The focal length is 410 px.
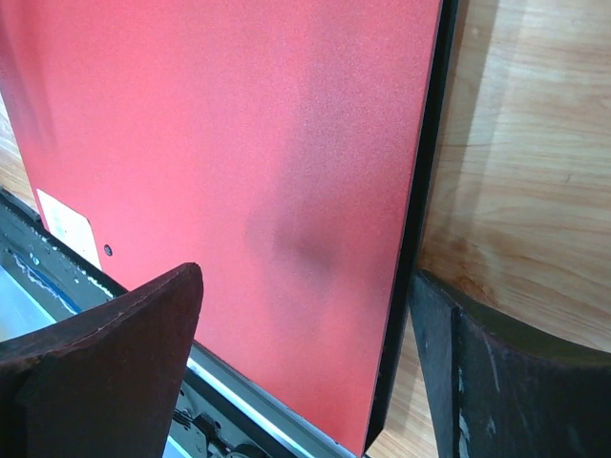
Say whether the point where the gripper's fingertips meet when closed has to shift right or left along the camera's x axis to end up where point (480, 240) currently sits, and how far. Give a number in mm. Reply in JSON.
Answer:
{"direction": "right", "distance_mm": 57}

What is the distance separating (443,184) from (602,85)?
49mm

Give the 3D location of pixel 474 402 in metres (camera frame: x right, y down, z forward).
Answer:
(0.035, 0.036, 0.084)

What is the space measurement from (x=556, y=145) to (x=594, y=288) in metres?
0.042

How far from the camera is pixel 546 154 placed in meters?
0.109

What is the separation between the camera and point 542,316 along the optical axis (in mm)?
125

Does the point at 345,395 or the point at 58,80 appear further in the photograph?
the point at 58,80

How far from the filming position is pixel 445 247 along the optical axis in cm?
13.8

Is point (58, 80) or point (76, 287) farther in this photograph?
point (76, 287)

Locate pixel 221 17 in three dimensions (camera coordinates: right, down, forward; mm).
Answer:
(-30, -76, 146)

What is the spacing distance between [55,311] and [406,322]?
0.451 meters

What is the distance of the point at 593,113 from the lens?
0.326 ft

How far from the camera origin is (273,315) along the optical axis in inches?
7.24

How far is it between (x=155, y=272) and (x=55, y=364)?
178mm

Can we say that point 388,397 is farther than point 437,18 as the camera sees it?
Yes

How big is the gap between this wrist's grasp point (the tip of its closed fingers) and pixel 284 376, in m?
0.071

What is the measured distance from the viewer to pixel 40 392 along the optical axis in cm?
6.7

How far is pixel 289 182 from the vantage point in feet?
0.494

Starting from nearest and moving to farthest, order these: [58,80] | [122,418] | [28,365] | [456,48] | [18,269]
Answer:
[28,365] → [122,418] → [456,48] → [58,80] → [18,269]

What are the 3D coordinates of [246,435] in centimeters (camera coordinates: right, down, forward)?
(-3.8, 13.5, 26.8)

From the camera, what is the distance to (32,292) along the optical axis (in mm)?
511

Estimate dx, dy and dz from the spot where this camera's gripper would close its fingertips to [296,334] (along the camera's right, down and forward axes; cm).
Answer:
(-0.3, 2.9, 2.9)

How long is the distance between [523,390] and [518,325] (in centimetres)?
2.9

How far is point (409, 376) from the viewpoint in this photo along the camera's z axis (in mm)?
169

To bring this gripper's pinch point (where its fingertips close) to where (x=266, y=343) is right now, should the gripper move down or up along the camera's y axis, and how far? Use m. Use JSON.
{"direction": "down", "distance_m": 0.037}

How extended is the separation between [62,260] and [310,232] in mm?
351

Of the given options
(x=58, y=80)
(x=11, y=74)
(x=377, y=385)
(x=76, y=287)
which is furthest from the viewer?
(x=76, y=287)
